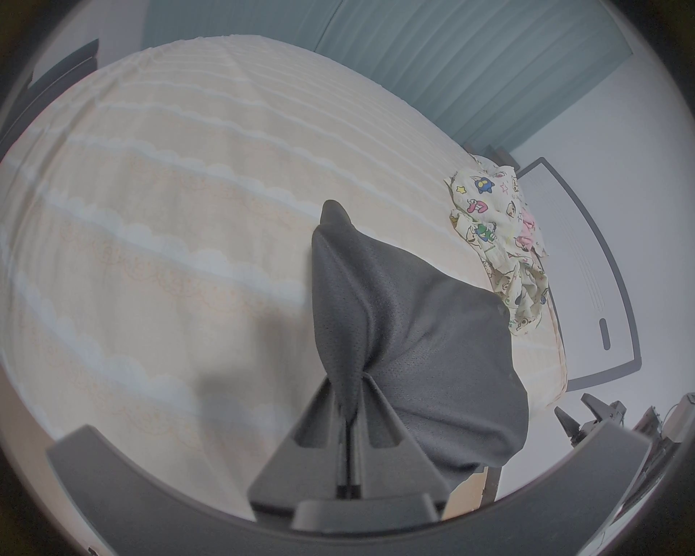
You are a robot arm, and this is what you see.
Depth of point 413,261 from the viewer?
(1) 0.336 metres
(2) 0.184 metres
2
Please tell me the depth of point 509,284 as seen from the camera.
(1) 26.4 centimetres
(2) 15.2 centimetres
1
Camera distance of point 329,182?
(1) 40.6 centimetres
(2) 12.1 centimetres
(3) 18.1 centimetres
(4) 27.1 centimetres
3
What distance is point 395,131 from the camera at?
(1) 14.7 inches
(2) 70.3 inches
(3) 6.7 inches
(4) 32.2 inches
1
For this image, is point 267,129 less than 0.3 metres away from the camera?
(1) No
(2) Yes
2
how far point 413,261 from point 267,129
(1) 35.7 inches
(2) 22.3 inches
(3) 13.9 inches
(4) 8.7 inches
4
